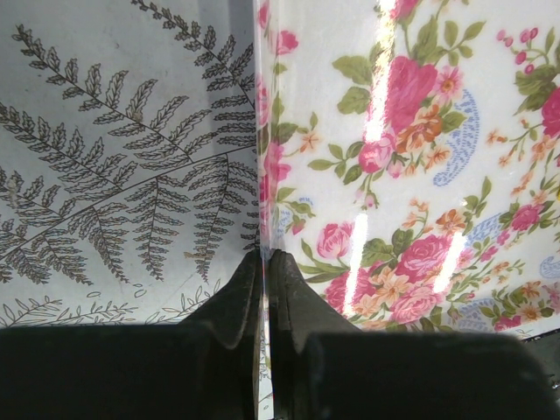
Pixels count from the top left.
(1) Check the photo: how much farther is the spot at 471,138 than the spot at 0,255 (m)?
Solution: The spot at 471,138 is farther by 0.025 m.
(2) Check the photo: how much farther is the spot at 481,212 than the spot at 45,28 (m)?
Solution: The spot at 481,212 is farther by 0.081 m.
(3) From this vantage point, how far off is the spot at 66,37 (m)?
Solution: I'd say 0.096 m.
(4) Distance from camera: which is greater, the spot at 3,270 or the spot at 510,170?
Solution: The spot at 510,170 sits farther back.
